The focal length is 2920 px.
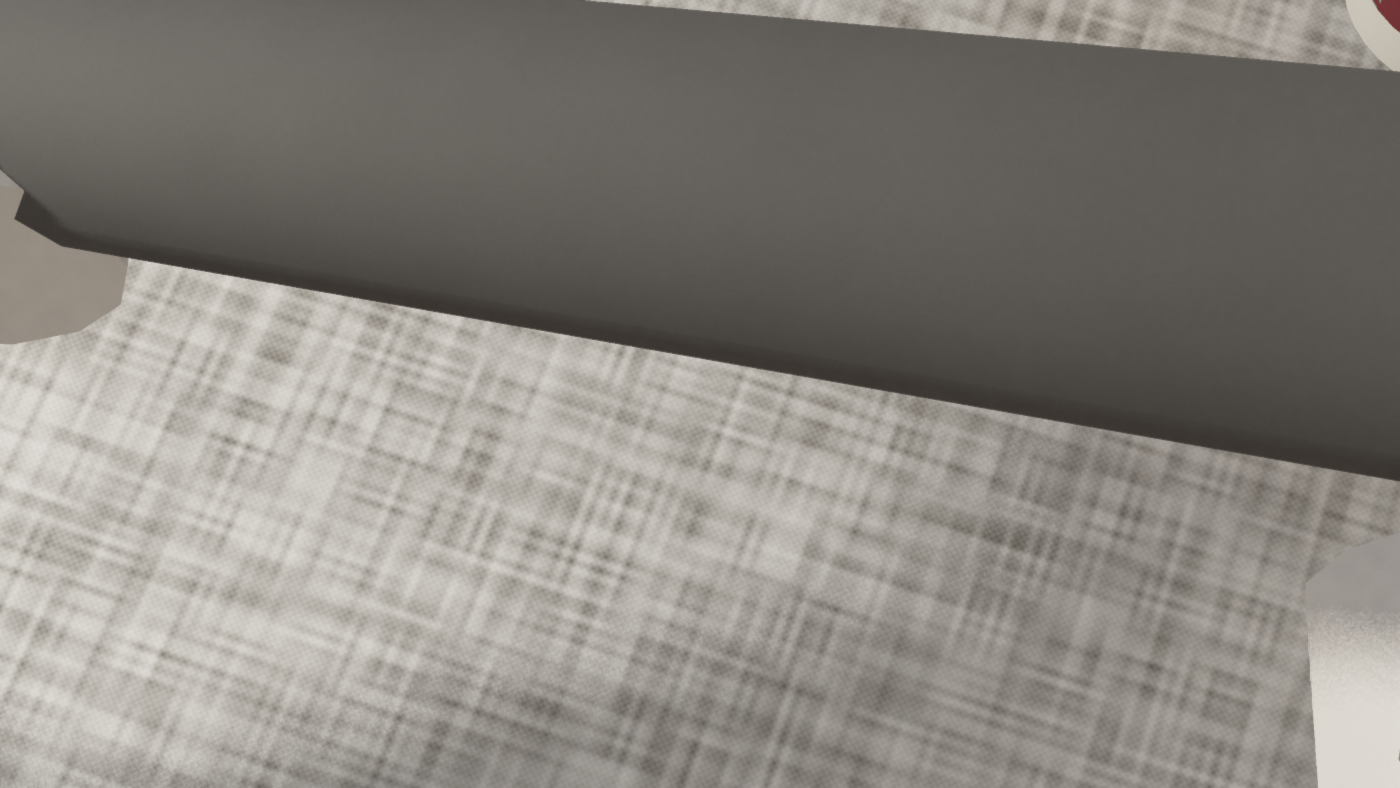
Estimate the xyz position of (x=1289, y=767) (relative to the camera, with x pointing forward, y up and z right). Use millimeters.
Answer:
(657, -84, 133)

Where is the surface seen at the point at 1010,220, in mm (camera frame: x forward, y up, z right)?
(371, 22, 39)

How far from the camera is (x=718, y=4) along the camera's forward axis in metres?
0.74

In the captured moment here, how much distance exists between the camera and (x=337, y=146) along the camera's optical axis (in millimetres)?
441

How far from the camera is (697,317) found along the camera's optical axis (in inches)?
16.19

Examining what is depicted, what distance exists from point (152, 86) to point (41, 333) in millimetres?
91

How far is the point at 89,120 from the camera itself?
18.65 inches

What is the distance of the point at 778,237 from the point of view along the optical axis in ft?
1.29

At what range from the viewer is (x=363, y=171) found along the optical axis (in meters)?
0.44

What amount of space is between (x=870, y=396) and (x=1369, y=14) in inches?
6.44

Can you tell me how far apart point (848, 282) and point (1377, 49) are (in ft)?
1.27

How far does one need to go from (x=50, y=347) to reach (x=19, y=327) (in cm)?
15.9

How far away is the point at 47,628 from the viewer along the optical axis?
665 millimetres

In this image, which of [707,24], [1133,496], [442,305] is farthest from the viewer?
[1133,496]

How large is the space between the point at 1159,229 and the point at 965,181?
0.095 ft

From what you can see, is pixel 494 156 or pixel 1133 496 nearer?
pixel 494 156

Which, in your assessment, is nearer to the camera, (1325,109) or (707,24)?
(1325,109)

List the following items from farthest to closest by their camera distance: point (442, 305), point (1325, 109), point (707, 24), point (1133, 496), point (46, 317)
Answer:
point (1133, 496), point (46, 317), point (442, 305), point (707, 24), point (1325, 109)

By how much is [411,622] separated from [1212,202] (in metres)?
0.35

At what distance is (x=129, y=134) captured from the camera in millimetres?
469

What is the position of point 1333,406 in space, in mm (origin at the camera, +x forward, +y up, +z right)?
(352, -2, 76)

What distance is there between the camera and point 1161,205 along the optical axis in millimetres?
359

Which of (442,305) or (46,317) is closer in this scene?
(442,305)
